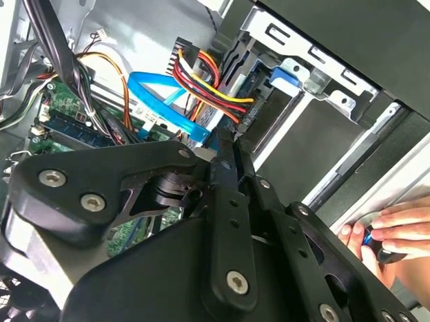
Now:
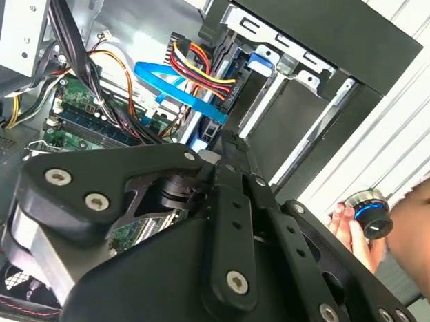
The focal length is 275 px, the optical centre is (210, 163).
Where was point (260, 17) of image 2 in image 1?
[293, 25]
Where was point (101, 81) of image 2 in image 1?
[94, 86]
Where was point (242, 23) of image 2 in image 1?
[269, 31]
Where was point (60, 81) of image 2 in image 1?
[47, 85]
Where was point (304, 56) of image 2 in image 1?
[343, 74]
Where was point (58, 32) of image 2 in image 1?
[39, 32]
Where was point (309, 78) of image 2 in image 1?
[343, 100]
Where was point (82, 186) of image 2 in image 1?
on the gripper
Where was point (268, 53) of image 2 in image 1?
[296, 68]
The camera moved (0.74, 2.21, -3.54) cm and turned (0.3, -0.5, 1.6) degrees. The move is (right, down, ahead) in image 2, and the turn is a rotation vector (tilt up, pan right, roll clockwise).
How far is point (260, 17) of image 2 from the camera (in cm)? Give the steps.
In image 1: (293, 25)
Lens distortion: small
Without the rotation = (293, 25) rotated by (-0.3, 0.5, -1.6) degrees = (292, 24)
Shift in x = 292 − 260 = 32 px
Pixels from centre = 292 − 210 = 82 px
Depth = (focal length × move right − pixels from centre × move ahead) / shift = (275 × 0.74 − 82 × (-3.54)) / 32 = (203.5 − (-290.28)) / 32 = 493.78 / 32 = 15.4 cm
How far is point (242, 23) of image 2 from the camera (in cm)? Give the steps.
In image 1: (269, 31)
Lens distortion: small
Without the rotation = (269, 31) rotated by (-0.3, 0.5, -1.6) degrees = (268, 31)
Shift in x = 268 − 242 = 26 px
Pixels from centre = 268 − 210 = 58 px
Depth = (focal length × move right − pixels from centre × move ahead) / shift = (275 × 0.74 − 58 × (-3.54)) / 26 = (203.5 − (-205.32)) / 26 = 408.82 / 26 = 15.7 cm
